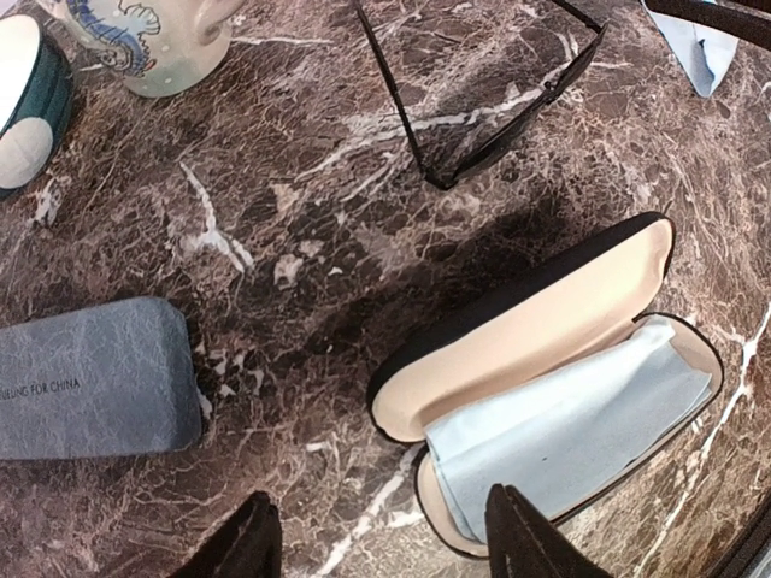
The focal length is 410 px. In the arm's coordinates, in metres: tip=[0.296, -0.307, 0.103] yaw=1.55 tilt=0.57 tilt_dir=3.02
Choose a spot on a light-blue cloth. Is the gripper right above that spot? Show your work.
Light-blue cloth: pixel (558, 436)
Spot straight below the gripper: (371, 437)
Offset right in the picture ≈ 0.085 m
Offset up in the picture ≈ -0.002 m
Picture right, in the arm's axes = (cos(yaw), sin(yaw)) = (cos(1.55), sin(1.55)) = (0.021, 1.000)
Picture up, in the arm's axes = (-sin(yaw), cos(yaw)) = (-1.000, 0.021)
Move = offset right × picture right + offset up × picture up = 0.085 × (0.021, 1.000) + (-0.002) × (-1.000, 0.021) = (0.004, 0.085) m
New position = tip + move = (0.296, -0.307) + (0.004, 0.085) = (0.300, -0.222) m
Distance to move = √(0.004² + 0.085²) = 0.085 m
Lined up (within 0.02 m)? 0.085 ≥ 0.02, so no
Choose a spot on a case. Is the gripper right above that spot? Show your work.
Case: pixel (576, 306)
Spot straight below the gripper: (371, 437)
Offset right in the picture ≈ 0.087 m
Offset up in the picture ≈ 0.056 m
Picture right, in the arm's axes = (cos(yaw), sin(yaw)) = (cos(1.55), sin(1.55)) = (0.021, 1.000)
Picture up, in the arm's axes = (-sin(yaw), cos(yaw)) = (-1.000, 0.021)
Move = offset right × picture right + offset up × picture up = 0.087 × (0.021, 1.000) + 0.056 × (-1.000, 0.021) = (-0.054, 0.088) m
New position = tip + move = (0.296, -0.307) + (-0.054, 0.088) = (0.242, -0.219) m
Distance to move = √((-0.054)² + 0.088²) = 0.103 m
Lined up (within 0.02 m)? 0.103 ≥ 0.02, so no
